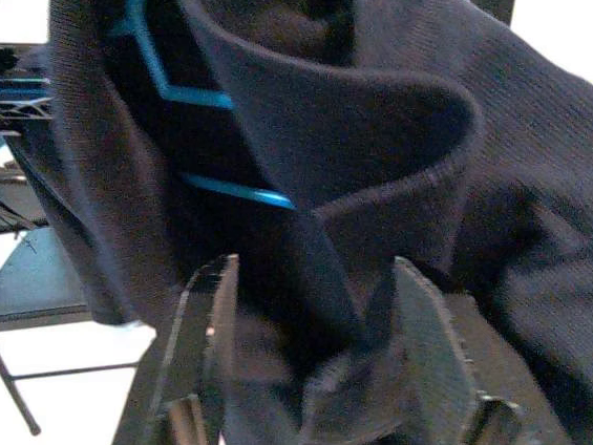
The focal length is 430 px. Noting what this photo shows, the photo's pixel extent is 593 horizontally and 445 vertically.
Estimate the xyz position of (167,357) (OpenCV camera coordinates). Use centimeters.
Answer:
(-2.1, 2.2, 6.9)

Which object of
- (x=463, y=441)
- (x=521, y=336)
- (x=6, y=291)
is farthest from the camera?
(x=6, y=291)

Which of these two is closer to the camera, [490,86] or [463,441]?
[463,441]

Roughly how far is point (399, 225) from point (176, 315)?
4.9cm

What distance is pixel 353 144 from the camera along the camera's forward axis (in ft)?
0.306

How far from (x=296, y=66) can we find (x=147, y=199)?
6.1 cm

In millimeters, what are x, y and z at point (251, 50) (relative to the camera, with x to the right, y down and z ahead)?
(-9, -35, 86)

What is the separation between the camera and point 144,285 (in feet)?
0.387

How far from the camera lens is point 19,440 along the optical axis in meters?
0.928

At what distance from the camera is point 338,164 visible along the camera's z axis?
0.097 m

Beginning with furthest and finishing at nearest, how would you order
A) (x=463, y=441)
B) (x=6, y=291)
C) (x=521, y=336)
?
(x=6, y=291) → (x=521, y=336) → (x=463, y=441)

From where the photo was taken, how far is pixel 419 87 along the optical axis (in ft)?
0.276

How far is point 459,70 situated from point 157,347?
0.291ft

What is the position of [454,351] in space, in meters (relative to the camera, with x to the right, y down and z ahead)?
(0.026, 0.021, 0.072)

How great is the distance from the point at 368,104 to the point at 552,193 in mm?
47

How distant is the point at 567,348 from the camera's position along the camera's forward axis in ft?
0.326

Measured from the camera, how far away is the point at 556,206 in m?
0.097

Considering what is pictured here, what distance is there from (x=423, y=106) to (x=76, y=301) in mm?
885

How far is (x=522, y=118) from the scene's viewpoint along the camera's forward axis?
0.097m

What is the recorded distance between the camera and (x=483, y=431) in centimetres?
6.7

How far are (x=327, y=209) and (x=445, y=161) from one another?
2.5 centimetres

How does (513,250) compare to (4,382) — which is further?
(4,382)

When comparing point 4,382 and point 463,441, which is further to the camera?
point 4,382
